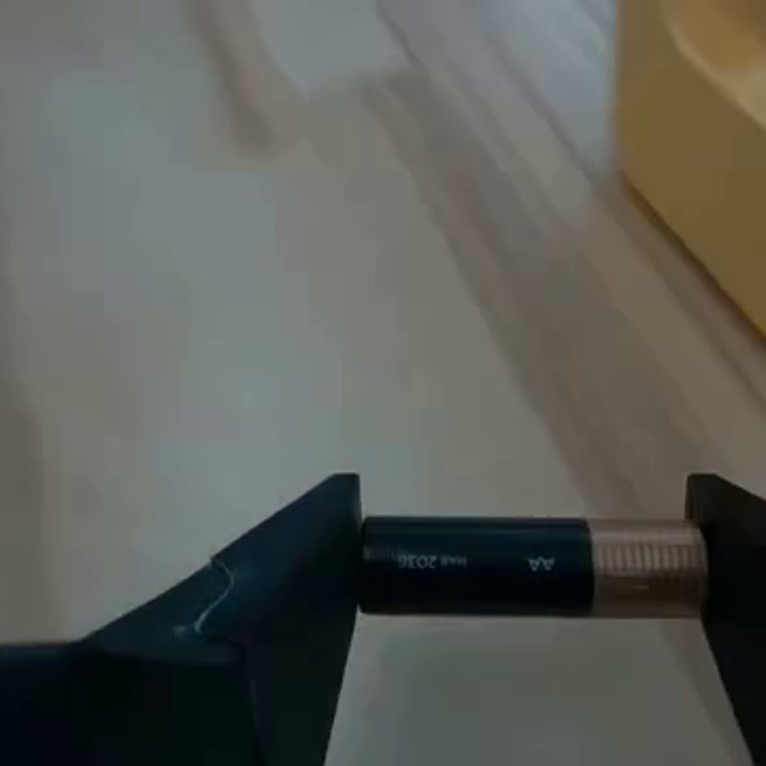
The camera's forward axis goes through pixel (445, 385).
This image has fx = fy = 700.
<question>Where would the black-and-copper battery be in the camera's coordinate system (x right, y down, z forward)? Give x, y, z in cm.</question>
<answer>[1.4, 2.3, 9.0]</answer>
